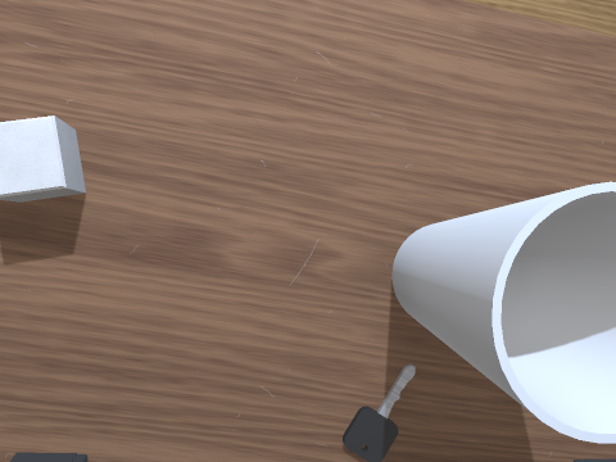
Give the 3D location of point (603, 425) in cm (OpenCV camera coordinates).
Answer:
(9.6, 6.4, 16.0)

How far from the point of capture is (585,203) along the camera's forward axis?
0.571 ft

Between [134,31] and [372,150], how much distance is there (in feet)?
0.463

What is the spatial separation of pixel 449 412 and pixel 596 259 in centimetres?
11.9

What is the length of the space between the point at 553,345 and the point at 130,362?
0.202 meters

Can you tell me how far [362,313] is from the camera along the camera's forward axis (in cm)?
25.7

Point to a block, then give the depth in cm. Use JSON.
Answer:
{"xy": [31, 159], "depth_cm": 19.3}

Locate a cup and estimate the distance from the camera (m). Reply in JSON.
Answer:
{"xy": [561, 304], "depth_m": 0.220}

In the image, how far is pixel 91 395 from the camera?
230 millimetres

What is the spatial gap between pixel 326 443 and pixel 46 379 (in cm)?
15.2

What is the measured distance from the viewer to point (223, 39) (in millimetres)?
241

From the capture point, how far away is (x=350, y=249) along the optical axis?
25.6cm

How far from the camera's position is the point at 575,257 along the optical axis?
210 mm

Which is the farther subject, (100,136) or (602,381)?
(100,136)

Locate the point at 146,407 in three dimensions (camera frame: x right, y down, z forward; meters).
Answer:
(-0.085, 0.093, 0.235)

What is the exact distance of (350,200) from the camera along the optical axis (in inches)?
10.05

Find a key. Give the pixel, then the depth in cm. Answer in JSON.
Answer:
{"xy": [376, 424], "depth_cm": 25.6}

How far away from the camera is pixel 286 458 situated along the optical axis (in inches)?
9.84
